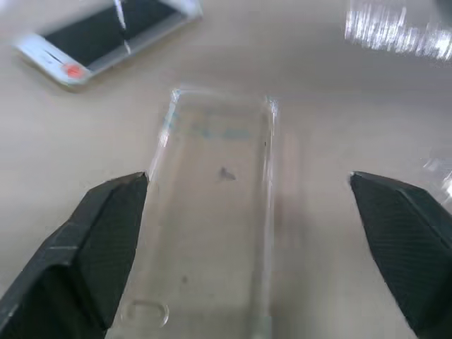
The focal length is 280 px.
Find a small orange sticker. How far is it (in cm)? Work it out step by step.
Pixel: (74, 70)
Edge pixels: (64, 70), (83, 72)
Span in pixels = √((83 − 64)² + (72 − 70)²) = 19 px
Real span ≈ 1.1 cm
Distance from the camera = focal length × real span / span in pixels = 280 × 1.1 / 19 = 16.2 cm
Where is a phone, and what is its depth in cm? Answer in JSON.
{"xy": [82, 49], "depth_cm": 16.9}
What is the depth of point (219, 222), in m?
0.121
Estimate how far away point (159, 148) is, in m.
0.140
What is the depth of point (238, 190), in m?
0.130
